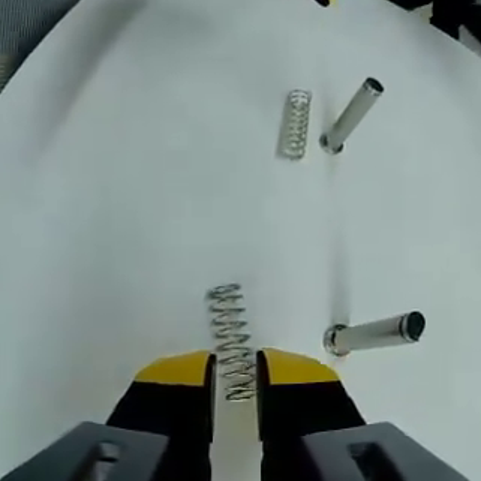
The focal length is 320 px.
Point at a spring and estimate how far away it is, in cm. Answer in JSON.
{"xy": [230, 325], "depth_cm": 13.6}
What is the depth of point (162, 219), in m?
0.152
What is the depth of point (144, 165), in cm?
16.3
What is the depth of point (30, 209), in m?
0.140
